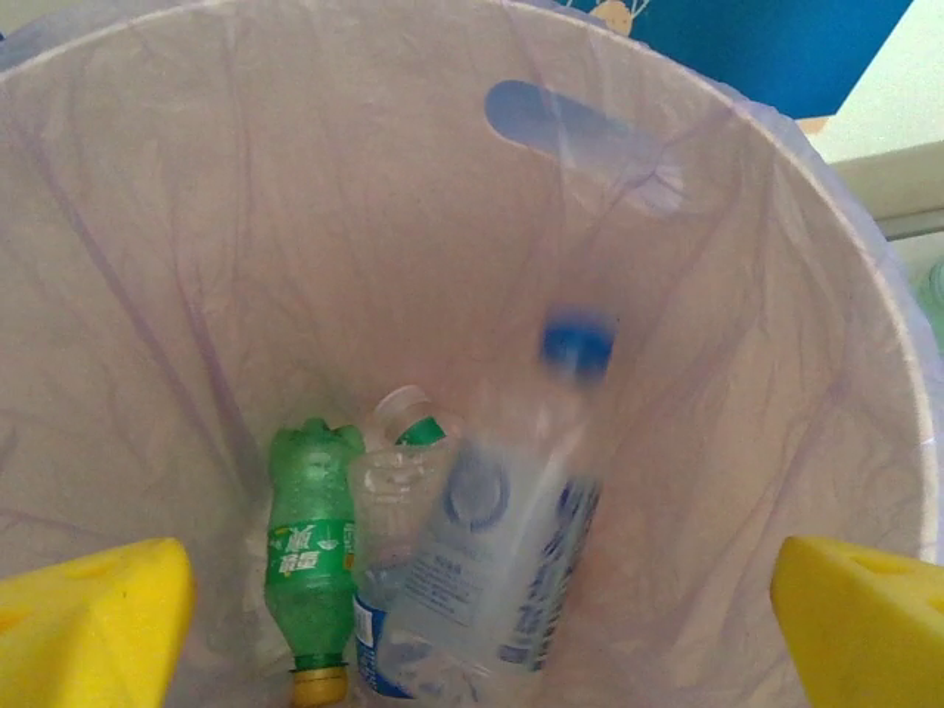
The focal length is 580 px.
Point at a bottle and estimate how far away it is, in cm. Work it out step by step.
Pixel: (310, 583)
Endpoints: (269, 560), (351, 565)
Size in the image = sqrt((351 - 269)^2 + (565 - 560)^2) = 82 px
Physical size ≈ 4.8 cm
Distance from the camera = focal length * physical size / size in the image = 580 * 4.8 / 82 = 34.0 cm
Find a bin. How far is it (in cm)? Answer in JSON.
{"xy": [283, 210], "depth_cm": 25.9}
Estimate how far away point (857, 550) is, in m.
0.083
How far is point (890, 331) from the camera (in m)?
0.136
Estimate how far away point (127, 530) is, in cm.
24.6
